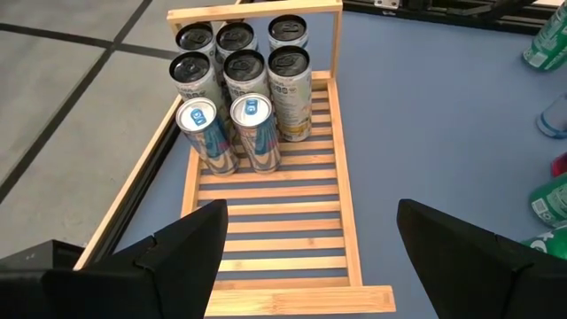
| the silver dark-topped can at column 244, row 66 width | 0.052 m |
| camera depth of the silver dark-topped can at column 244, row 66 | 0.370 m |
| the green Sprite can at column 547, row 198 distance from lens | 0.375 m |
